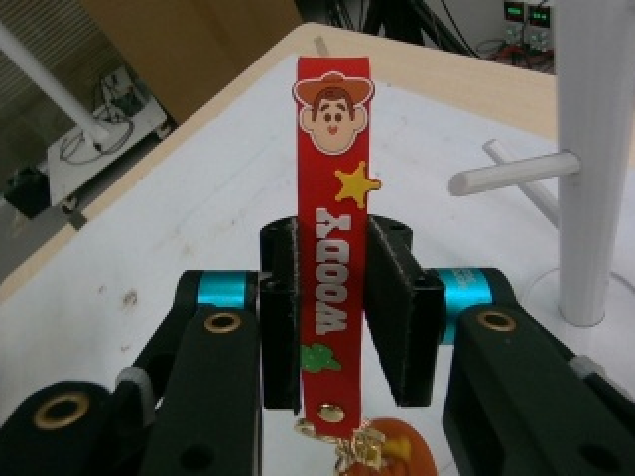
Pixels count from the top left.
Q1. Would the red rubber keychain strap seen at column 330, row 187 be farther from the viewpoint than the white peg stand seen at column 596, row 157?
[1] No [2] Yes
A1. 1

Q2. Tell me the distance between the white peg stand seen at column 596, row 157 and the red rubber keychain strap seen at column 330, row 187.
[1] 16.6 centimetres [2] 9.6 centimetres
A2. 2

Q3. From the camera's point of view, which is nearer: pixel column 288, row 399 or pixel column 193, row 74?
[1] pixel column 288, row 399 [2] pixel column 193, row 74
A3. 1

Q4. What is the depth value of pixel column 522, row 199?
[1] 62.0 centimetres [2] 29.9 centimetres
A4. 2

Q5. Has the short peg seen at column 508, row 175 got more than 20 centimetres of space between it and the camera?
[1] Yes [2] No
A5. 2

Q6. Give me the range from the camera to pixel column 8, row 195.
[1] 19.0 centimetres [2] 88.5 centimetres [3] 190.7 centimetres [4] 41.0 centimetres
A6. 3

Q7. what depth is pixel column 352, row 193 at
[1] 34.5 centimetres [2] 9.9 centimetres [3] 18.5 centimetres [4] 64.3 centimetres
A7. 2

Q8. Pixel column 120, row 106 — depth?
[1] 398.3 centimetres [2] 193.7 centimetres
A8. 2

